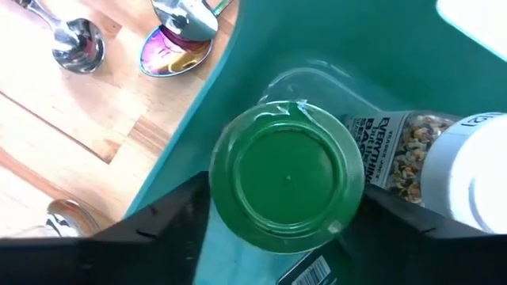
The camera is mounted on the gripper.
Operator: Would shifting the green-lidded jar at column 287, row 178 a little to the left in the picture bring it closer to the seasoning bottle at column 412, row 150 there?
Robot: No
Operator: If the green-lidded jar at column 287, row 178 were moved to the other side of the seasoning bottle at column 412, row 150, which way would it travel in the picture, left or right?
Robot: Right
